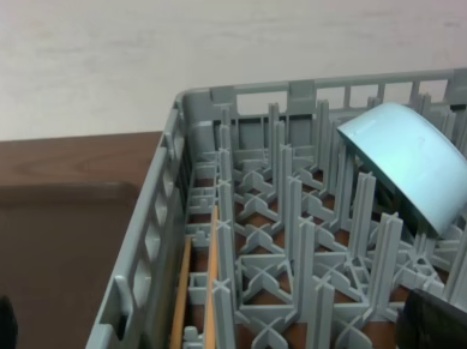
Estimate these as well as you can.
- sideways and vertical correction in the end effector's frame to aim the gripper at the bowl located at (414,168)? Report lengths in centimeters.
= 15.1 right / 3.3 down
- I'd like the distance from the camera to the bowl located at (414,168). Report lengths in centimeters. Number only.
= 27.5
